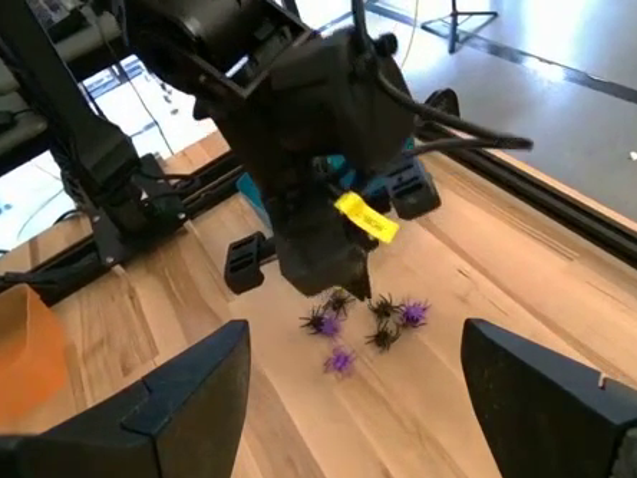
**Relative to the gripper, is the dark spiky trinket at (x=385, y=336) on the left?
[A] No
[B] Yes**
A

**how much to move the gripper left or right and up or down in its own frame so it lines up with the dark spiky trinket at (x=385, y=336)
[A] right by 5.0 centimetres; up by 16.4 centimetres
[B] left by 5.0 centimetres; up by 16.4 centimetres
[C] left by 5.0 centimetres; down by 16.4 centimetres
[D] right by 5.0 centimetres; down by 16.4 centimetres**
D

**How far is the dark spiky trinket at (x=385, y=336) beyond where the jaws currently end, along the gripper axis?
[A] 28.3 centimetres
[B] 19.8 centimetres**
A

